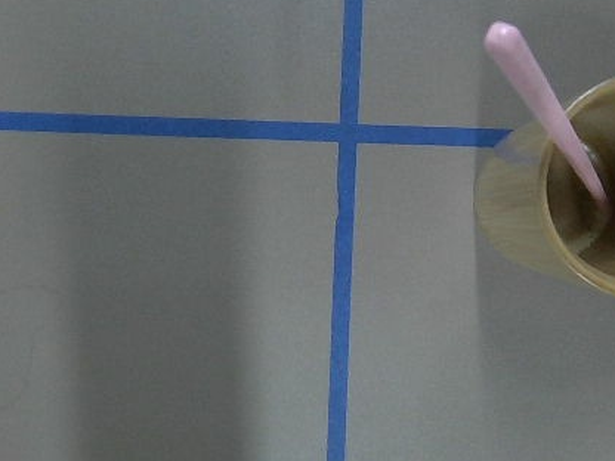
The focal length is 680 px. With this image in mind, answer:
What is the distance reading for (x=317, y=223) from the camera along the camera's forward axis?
1.213 feet

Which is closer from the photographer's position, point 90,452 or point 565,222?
point 565,222

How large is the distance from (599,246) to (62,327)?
287 millimetres

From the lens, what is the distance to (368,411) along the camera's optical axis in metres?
0.370

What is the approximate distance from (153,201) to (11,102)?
9.2 centimetres

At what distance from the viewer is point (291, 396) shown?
372mm

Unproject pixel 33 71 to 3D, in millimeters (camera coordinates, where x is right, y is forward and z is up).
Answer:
(-146, 378, 85)

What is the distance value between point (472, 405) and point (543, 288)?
0.075 metres

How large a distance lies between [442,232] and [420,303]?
0.040 metres

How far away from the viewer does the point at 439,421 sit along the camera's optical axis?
368 millimetres

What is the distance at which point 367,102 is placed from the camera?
36.6 cm

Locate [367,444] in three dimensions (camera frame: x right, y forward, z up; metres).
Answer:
(0.033, 0.370, -0.117)

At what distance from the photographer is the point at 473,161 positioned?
363 mm

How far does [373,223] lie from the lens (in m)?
0.368

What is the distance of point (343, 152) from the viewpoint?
0.368 m

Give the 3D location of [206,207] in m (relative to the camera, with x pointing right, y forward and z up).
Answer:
(-0.054, 0.373, 0.012)

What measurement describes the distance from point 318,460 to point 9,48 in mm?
277

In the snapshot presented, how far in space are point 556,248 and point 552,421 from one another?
166 mm

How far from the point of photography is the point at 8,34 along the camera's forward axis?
0.378 meters
